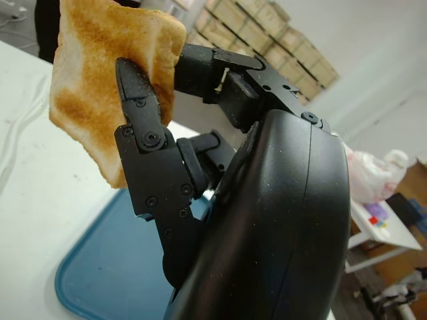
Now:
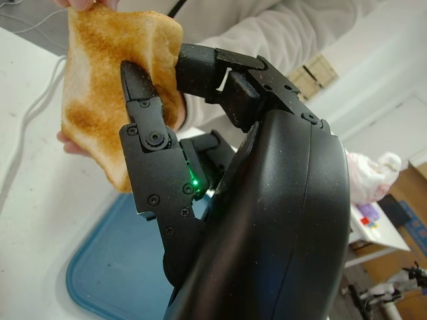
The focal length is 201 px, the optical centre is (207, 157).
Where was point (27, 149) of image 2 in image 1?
[19, 154]
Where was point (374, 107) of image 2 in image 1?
[378, 105]
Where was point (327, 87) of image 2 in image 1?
[329, 88]
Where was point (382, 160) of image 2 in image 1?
[388, 157]
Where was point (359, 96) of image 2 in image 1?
[361, 94]
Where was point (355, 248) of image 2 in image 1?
[365, 249]
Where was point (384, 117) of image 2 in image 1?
[389, 114]
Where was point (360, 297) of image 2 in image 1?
[373, 299]
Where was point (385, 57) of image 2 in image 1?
[385, 54]
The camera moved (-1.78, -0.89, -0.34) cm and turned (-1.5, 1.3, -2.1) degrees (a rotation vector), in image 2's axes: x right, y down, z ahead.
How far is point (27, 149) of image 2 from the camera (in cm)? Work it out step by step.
Same point in image 1: (19, 154)
Lens distortion: small
Corrected for the turn = (19, 154) rotated by (1.5, -1.3, 2.1) degrees = (10, 141)
Shift in x = 10 - 27 = -17 px
Pixels from centre = 10 - 207 = -197 px
Depth = (focal length · move right - pixels from centre · move ahead) / shift = (201 · (-1.78) - (-197) · (-0.34)) / (-17) = (-357.78 - 66.98) / (-17) = -424.76 / (-17) = 25.0 cm
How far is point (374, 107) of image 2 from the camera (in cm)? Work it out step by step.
Same point in image 1: (378, 105)
Lens distortion: small
Corrected for the turn = (378, 105) rotated by (1.5, -1.3, 2.1) degrees = (373, 107)
Shift in x = 373 - 374 = -1 px, too small to triangulate
Depth by eye ≈ 333.1 cm
